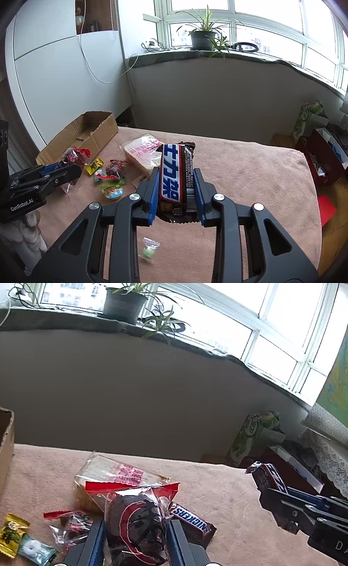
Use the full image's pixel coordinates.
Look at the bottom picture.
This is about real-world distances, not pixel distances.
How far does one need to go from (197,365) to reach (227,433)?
0.376 metres

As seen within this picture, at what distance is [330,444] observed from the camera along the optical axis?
1.163m

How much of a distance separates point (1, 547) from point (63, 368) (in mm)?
614

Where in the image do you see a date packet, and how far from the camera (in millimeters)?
(137, 536), 96 millimeters

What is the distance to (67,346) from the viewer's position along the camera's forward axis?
0.624m

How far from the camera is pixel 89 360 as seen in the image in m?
0.672

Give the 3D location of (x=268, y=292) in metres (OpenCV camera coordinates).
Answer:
(0.825, -1.135, 1.573)

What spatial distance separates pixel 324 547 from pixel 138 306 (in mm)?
799

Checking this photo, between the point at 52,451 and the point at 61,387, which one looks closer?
the point at 52,451

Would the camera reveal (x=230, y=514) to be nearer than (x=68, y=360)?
Yes

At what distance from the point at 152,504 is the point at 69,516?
14.1cm

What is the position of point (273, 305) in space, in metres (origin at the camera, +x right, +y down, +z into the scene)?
(0.881, -1.048, 1.640)

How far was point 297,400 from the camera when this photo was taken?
1.111 m

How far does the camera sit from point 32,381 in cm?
62.3

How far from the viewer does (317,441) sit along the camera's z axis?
118.5 cm

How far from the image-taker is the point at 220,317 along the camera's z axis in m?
1.593

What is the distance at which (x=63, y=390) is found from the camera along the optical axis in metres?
0.681

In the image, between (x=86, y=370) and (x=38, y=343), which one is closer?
(x=38, y=343)
